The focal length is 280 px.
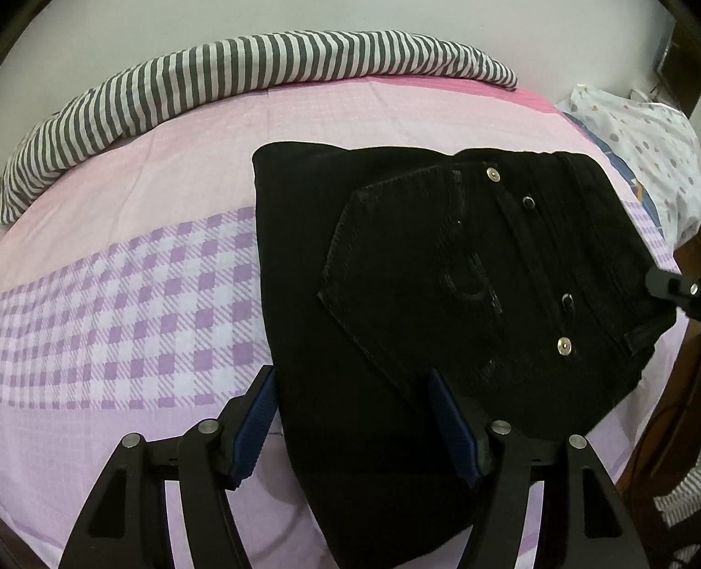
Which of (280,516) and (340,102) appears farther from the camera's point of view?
(340,102)

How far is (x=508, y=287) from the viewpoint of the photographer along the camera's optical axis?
12.4 cm

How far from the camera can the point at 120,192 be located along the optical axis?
210mm

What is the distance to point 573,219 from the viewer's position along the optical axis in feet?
0.44

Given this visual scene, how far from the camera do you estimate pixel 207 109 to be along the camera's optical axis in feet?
0.93

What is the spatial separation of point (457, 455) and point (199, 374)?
13.5 centimetres

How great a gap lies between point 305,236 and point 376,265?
0.03 m

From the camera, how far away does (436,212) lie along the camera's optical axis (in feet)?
0.42

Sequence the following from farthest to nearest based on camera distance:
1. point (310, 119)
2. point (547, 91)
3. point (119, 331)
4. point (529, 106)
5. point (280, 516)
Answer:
point (547, 91) > point (529, 106) > point (310, 119) > point (119, 331) > point (280, 516)

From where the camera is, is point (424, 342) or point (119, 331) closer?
point (424, 342)

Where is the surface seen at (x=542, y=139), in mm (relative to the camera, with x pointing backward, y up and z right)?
(-314, 225, 291)

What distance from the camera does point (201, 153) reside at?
236mm

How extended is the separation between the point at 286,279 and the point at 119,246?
0.18 meters

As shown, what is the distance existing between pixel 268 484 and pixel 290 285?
99mm

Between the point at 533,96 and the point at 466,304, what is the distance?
64.5 cm

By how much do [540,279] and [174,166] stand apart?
1.045 ft

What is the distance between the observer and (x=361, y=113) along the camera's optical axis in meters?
0.28

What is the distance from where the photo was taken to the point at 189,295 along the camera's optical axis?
0.16 m

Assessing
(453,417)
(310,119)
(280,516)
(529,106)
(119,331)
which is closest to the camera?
(453,417)

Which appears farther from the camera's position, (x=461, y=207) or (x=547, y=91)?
(x=547, y=91)

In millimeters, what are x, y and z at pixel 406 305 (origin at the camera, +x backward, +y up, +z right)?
(-117, -9, 23)

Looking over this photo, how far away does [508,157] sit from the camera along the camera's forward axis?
0.14 metres

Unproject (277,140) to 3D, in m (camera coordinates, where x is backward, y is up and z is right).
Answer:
(-0.245, 0.141, -0.071)
